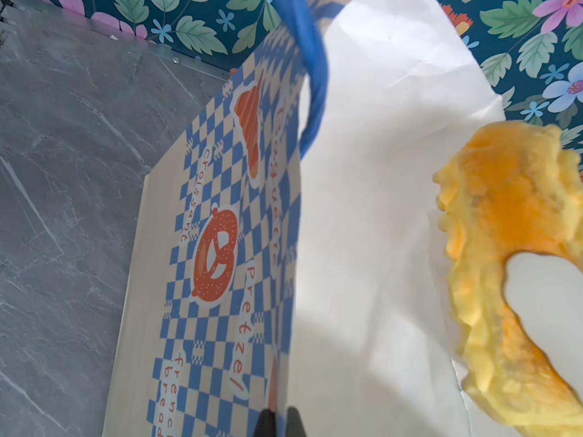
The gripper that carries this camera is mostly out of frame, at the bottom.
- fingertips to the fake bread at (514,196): 14.7 cm
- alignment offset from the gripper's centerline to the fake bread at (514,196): right 11.5 cm, up 4.1 cm
